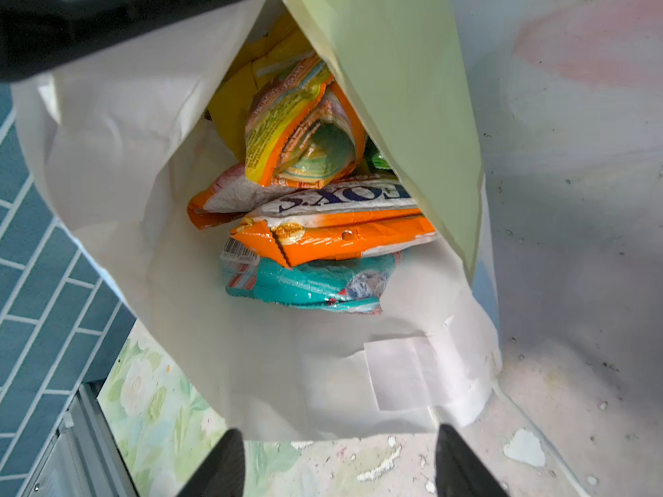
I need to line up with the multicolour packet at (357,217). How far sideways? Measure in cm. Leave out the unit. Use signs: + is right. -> +1.3
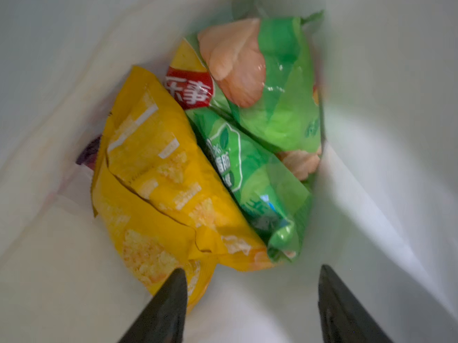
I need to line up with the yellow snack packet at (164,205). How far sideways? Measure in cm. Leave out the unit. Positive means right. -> -5.8
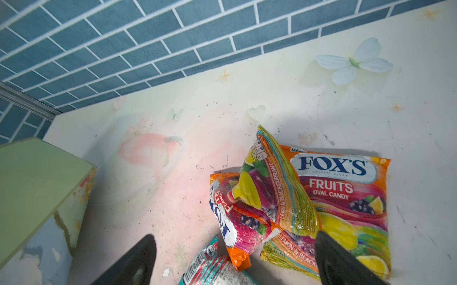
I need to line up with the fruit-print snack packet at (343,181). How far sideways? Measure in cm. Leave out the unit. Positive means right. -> +13.3
